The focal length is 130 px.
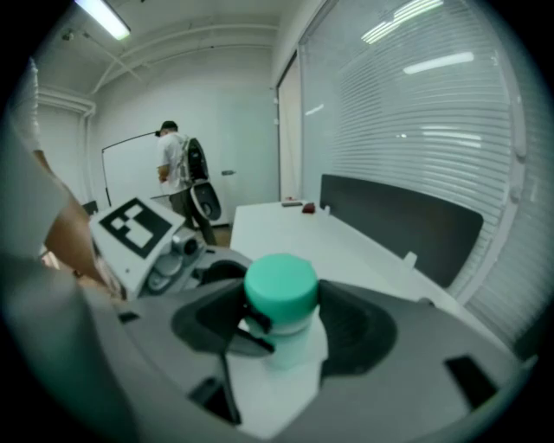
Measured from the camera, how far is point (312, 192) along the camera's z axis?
3.474 ft

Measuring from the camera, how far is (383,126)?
380 mm

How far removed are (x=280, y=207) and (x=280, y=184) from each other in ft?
4.22

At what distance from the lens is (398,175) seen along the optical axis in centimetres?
37.6

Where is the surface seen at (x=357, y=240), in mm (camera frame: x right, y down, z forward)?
(345, 99, 526)

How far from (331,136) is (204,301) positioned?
0.93 metres

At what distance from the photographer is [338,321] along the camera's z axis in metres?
0.07

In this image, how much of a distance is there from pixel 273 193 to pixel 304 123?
4.418ft

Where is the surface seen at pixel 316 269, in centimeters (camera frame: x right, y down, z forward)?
(11.8, 16.6, 39.3)

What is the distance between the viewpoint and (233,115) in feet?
5.57

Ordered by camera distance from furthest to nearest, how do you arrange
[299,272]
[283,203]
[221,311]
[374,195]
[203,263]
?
[283,203]
[374,195]
[203,263]
[299,272]
[221,311]

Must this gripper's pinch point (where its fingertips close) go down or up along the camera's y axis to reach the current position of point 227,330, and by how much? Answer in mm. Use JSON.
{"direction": "down", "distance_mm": 20}

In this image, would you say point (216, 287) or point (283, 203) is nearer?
point (216, 287)

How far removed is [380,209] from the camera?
45.0cm

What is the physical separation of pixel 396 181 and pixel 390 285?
0.37 metres

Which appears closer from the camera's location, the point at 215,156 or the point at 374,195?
the point at 374,195

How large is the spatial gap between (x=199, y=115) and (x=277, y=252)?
2474 millimetres

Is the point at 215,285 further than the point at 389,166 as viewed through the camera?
No

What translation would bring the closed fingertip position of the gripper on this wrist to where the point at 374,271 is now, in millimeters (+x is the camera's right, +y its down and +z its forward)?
(316, 121, 247)

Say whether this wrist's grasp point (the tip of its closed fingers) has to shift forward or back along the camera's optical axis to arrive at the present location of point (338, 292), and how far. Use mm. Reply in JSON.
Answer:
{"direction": "back", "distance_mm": 37}

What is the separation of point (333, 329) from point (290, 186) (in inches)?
94.50

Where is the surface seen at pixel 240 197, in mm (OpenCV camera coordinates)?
(-662, -342, 2138)

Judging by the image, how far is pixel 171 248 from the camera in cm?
10.3

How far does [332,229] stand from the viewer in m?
0.63

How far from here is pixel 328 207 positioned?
2.624 feet

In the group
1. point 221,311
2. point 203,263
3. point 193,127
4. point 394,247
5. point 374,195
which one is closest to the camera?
point 221,311

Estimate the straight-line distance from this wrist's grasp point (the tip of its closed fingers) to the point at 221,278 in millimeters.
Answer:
85
